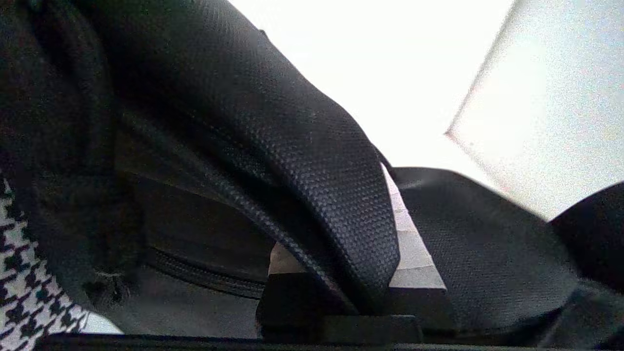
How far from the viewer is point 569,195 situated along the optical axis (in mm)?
491

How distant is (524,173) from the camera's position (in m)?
0.555

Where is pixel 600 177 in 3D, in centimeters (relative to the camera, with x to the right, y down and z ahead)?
(40.9, -0.2, 44.5)

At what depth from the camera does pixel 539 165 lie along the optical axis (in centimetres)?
52.7

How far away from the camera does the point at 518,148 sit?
0.555 m

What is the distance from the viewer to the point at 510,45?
527mm

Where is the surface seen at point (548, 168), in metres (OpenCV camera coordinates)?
(0.386, -0.017, 0.515)

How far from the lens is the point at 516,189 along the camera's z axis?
1.892 feet

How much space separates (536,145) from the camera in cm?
52.5

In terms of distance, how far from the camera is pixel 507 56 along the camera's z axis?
21.18 inches

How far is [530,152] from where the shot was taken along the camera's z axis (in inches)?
21.15

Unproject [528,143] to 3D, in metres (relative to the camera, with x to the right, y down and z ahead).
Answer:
(0.367, -0.061, 0.535)
